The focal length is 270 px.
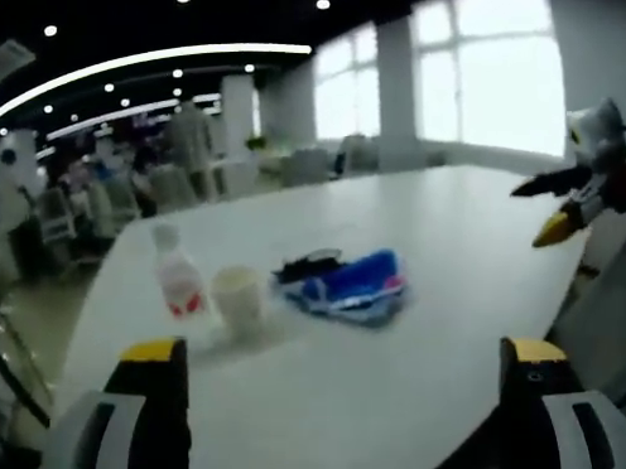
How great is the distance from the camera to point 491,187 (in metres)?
1.114

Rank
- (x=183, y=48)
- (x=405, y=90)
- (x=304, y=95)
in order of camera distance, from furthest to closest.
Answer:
(x=304, y=95), (x=183, y=48), (x=405, y=90)

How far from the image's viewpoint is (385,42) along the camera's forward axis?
2735 mm

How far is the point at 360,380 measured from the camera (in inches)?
10.55

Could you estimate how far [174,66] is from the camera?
3865 millimetres

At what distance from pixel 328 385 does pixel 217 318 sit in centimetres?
21.4

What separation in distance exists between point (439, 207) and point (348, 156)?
68.62 inches

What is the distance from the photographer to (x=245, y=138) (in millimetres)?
5370

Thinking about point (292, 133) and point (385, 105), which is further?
point (292, 133)

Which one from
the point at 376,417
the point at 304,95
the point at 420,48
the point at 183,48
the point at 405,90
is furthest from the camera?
the point at 304,95

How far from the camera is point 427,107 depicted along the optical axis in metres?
2.585

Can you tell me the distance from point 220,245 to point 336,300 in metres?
0.407

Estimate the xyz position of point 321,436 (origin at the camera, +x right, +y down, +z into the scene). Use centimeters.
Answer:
(0.2, 19.3, 20.4)

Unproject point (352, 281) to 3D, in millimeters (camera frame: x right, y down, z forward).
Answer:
(61, 74, 411)

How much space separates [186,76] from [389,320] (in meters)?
6.325

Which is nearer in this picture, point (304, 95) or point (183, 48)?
point (183, 48)

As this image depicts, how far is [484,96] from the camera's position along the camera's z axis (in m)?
1.934

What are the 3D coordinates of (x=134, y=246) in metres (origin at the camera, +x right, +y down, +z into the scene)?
(-0.561, 0.039, 0.705)

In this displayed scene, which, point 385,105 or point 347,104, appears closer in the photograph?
point 385,105

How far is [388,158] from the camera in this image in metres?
1.629

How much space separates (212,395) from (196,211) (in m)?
0.897

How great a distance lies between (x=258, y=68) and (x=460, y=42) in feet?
15.750

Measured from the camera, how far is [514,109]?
1704mm
